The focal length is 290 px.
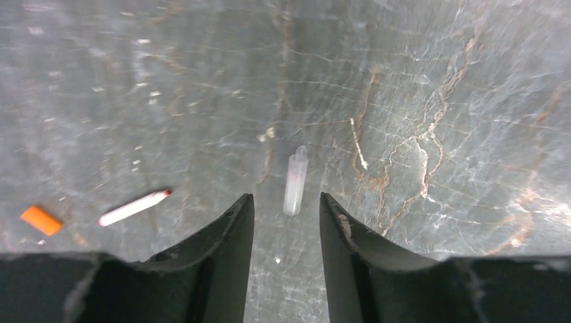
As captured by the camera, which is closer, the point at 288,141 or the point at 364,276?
the point at 364,276

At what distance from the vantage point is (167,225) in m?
0.242

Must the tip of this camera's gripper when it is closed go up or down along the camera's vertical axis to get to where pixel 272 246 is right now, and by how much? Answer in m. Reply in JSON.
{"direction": "down", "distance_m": 0.047}

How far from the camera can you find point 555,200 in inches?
6.30

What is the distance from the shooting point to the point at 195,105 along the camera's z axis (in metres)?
0.182

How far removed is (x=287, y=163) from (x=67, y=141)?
17.4 cm

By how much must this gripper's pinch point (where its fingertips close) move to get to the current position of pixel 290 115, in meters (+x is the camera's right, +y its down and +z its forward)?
(0.002, -0.046, 0.022)

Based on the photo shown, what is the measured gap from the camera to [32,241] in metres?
0.302

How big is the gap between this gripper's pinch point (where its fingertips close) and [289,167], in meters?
0.042

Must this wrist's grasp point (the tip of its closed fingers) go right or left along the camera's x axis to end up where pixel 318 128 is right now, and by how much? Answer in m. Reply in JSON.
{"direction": "right", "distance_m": 0.018}

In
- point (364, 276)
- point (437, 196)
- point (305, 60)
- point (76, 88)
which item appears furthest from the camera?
point (76, 88)

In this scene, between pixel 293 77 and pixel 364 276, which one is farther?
pixel 293 77

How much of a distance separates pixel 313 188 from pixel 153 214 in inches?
5.45

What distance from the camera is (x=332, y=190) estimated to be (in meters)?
0.189

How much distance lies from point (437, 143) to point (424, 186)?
2.9 centimetres

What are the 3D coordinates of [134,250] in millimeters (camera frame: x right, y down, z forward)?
(-145, 82, 269)

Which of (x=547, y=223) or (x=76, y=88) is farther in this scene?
(x=76, y=88)

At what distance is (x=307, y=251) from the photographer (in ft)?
0.722

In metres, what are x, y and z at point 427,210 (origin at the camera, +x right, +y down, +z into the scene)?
(0.086, 0.030, 0.181)

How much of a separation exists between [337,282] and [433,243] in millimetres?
127

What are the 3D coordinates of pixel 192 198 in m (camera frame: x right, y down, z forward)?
(-0.074, 0.028, 0.220)

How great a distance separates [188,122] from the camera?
189mm

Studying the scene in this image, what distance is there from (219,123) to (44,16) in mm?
124

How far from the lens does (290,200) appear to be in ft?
0.658

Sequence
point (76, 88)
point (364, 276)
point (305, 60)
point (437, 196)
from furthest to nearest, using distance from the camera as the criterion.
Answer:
1. point (76, 88)
2. point (437, 196)
3. point (305, 60)
4. point (364, 276)

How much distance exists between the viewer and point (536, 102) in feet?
0.458

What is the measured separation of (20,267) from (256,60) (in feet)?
0.475
